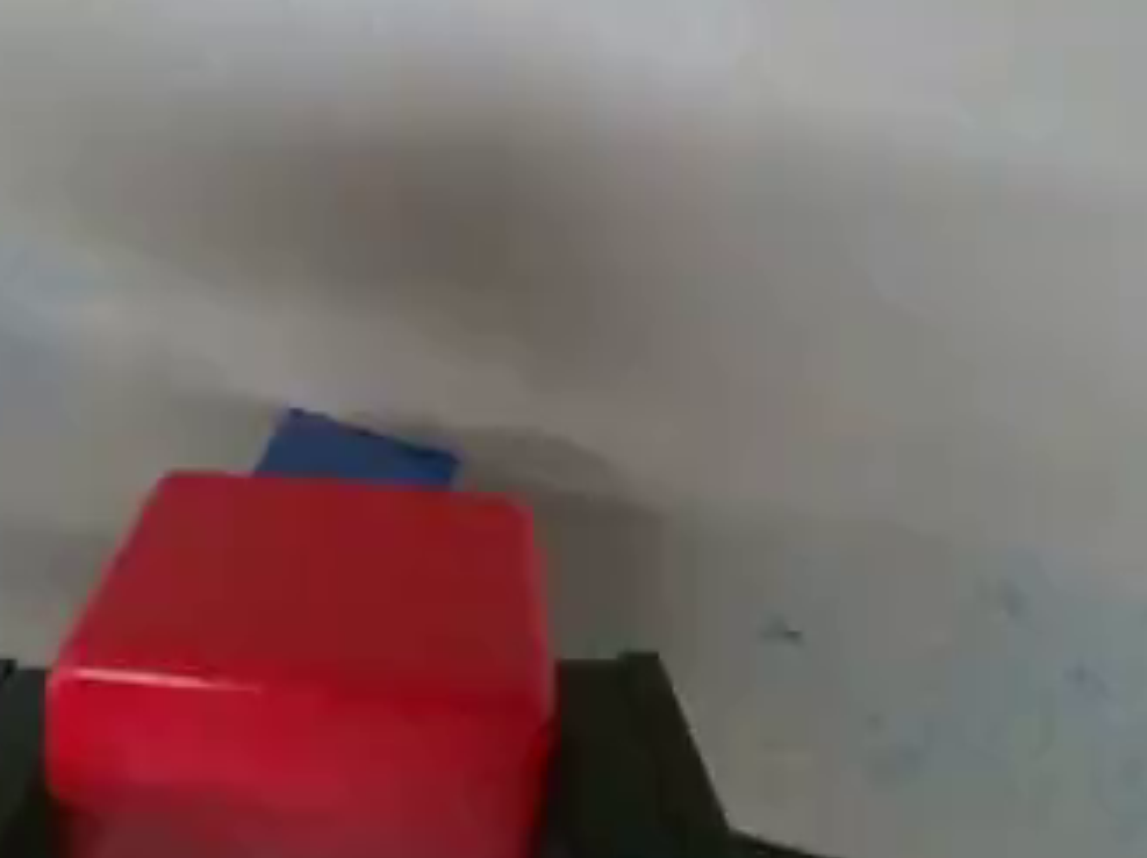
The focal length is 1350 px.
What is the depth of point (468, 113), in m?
0.223
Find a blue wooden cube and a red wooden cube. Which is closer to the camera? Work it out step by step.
Blue wooden cube: pixel (357, 448), depth ≈ 22.4 cm
Red wooden cube: pixel (298, 779), depth ≈ 11.9 cm
Compare the depths: 11.9 < 22.4
Answer: red wooden cube
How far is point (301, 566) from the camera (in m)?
0.141
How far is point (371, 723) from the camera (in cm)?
11.7
